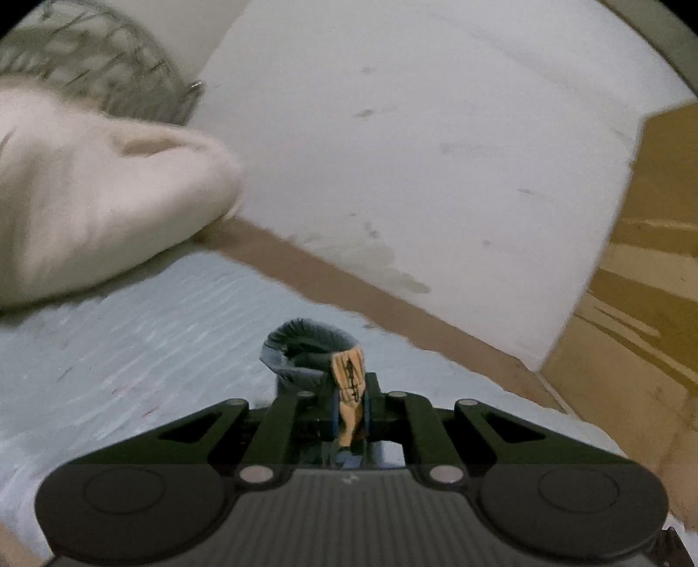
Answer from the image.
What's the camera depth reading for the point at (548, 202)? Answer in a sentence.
From where the picture was taken, the point at (548, 202) is about 1.30 m away.
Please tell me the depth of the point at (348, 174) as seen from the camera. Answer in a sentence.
From the lens, the point at (348, 174) is about 1.38 m away.
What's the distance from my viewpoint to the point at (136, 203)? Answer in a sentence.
From the lens, the point at (136, 203) is about 0.34 m away.
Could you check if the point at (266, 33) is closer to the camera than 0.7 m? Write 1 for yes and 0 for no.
0
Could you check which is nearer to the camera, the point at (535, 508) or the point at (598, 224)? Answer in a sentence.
Comparing how far the point at (535, 508) and the point at (598, 224) are from the camera, the nearer is the point at (535, 508).
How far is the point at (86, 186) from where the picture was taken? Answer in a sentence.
The estimated depth of the point at (86, 186) from the camera is 0.25 m.
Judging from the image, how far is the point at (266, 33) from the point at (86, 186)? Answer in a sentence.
The actual distance between the point at (266, 33) and the point at (86, 186) is close to 1.65 m.
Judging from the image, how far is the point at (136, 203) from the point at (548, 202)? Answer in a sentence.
As the crow flies, the point at (136, 203) to the point at (548, 202) is 1.58 m.
